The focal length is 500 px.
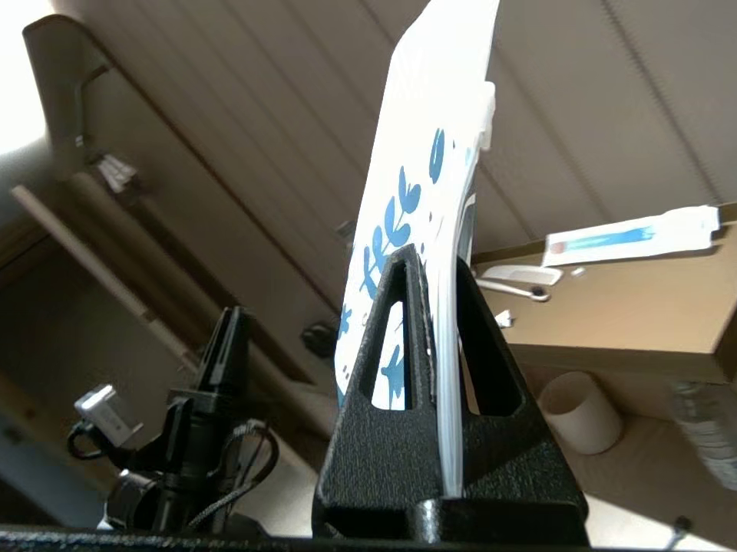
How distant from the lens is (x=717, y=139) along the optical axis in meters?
0.43

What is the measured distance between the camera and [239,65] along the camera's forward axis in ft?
2.94

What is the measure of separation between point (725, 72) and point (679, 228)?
0.421ft

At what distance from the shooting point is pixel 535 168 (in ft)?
1.93

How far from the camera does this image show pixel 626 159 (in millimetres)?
500

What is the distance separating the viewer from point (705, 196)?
464 mm

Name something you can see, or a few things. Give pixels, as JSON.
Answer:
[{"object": "printed bag", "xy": [418, 176]}]

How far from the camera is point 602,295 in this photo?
0.44 meters

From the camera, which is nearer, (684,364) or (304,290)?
(684,364)

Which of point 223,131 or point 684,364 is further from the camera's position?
point 223,131

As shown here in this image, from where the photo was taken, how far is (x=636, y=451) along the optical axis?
68.3 centimetres

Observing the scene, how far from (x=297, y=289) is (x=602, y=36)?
41.56 inches

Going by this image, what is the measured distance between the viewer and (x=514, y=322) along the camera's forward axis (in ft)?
1.66

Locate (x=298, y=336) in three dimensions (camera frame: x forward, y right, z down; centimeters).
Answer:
(164.3, -22.9, 19.6)

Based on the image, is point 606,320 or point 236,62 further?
point 236,62

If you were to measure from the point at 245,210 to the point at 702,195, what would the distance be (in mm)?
1052

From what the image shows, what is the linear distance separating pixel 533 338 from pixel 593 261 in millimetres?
110

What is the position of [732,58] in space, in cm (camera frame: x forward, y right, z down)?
(38.4, 28.7, -17.2)
